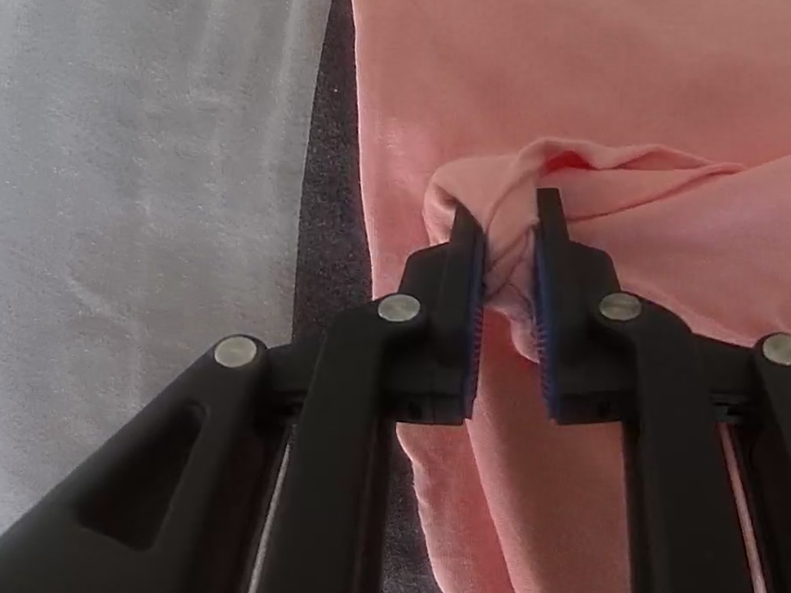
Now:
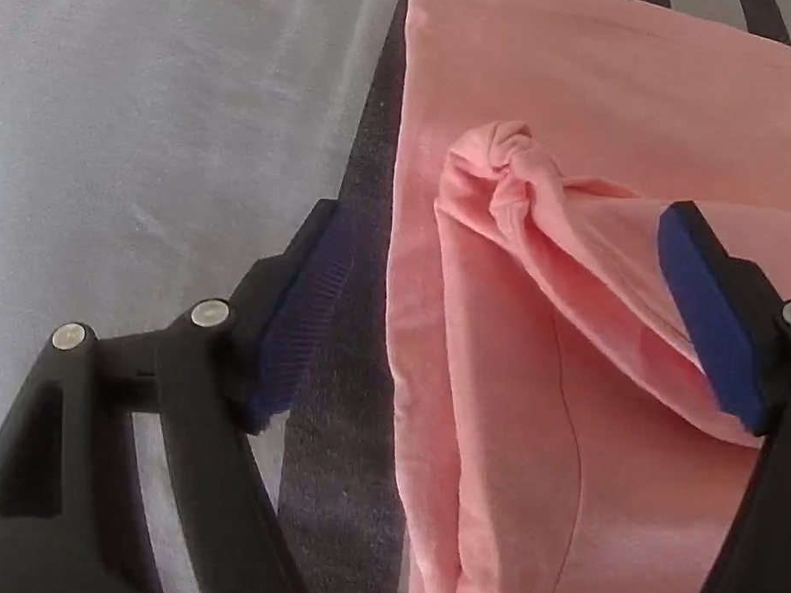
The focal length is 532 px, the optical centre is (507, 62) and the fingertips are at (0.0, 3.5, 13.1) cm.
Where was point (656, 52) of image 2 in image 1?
out of view
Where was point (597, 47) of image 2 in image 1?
out of view
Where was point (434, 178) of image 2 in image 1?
[413, 189]
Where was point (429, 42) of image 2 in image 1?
out of view
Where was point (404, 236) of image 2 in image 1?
[388, 271]
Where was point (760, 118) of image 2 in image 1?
out of view
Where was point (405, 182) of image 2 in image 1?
[378, 195]
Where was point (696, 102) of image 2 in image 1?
[750, 1]
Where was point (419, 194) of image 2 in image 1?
[398, 210]
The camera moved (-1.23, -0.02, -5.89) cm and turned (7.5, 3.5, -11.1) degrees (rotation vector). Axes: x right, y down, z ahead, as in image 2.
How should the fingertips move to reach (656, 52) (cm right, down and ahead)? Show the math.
In image 1: out of view, so can't triangulate
Depth by eye ≈ 25.4 cm
Right of the camera ≈ 7.3 cm
Down from the camera ≈ -0.5 cm
Offset = (right, down, depth) - fingertips = (7.3, -0.5, 25.4) - (0.0, 3.5, 13.1) = (7.3, -4.0, 12.3) cm
Between the fingers? no
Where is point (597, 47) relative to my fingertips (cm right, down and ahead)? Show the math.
In image 1: out of view, so can't triangulate
Depth by eye ≈ 24.2 cm
Right of the camera = (x - centre x) × depth / focal length = (597 - 507) × 24.2 / 532 = 4.1 cm
Down from the camera = (y - centre y) × depth / focal length = (47 - 62) × 24.2 / 532 = -0.7 cm
Offset = (right, down, depth) - fingertips = (4.1, -0.7, 24.2) - (0.0, 3.5, 13.1) = (4.1, -4.2, 11.1) cm
Between the fingers? no
